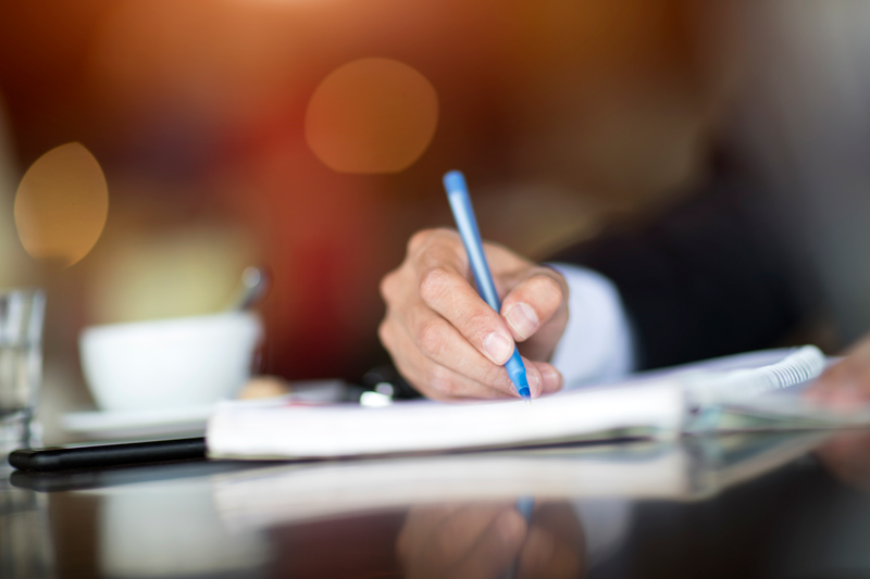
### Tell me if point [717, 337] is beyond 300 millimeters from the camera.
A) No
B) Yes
B)

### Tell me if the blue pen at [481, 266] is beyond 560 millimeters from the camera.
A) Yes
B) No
B)

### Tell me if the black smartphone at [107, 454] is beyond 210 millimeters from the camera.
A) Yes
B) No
A)

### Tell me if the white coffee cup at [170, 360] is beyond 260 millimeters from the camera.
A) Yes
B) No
A)

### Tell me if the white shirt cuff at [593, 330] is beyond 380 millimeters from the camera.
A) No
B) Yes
B)

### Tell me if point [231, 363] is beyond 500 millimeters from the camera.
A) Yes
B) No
A)

